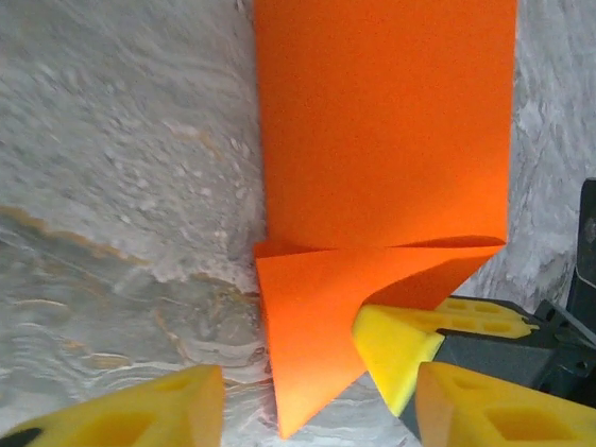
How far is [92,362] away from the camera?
0.140 metres

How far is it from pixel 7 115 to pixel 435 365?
12.8cm

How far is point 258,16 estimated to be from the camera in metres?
0.161

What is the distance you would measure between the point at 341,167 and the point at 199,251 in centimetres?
6.3

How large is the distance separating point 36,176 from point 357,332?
4.85 inches

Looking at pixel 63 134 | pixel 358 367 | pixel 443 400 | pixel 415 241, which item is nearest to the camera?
pixel 443 400

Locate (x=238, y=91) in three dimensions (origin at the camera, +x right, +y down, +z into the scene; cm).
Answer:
(-2.3, -5.1, 16.4)

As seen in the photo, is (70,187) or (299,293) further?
(299,293)

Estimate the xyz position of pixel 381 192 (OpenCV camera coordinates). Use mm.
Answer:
(30, -11, 150)

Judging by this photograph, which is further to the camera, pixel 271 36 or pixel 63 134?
pixel 271 36

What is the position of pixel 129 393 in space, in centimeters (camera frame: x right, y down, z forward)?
(-3.1, 3.1, 7.6)

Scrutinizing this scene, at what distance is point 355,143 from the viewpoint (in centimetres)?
14.9

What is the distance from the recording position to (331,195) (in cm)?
15.6

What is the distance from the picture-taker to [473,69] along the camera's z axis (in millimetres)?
135

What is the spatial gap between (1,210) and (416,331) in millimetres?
133

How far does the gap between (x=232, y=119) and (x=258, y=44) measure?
0.102 ft

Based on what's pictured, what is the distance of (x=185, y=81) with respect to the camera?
0.491 feet

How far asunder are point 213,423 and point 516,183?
356 millimetres

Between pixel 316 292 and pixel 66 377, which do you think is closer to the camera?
pixel 66 377

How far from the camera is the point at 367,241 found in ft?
0.507

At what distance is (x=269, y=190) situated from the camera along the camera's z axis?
0.174 m

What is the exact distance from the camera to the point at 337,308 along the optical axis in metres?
0.167

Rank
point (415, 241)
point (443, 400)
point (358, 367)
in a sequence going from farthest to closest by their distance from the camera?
1. point (358, 367)
2. point (415, 241)
3. point (443, 400)
